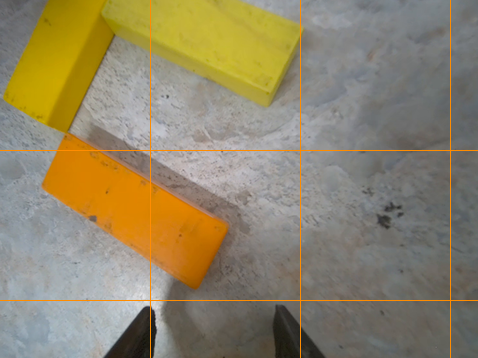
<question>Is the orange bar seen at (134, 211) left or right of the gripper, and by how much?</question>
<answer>35 millimeters left.</answer>
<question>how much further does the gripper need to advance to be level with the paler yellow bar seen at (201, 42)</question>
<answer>51 millimeters.</answer>
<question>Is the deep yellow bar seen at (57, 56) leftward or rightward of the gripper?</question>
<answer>Left.</answer>
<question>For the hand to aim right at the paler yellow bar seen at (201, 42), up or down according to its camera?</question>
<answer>Up.</answer>
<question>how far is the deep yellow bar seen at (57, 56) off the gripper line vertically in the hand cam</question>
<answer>95 millimeters up.</answer>
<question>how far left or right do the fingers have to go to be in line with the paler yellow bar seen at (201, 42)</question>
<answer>5 millimeters left.</answer>
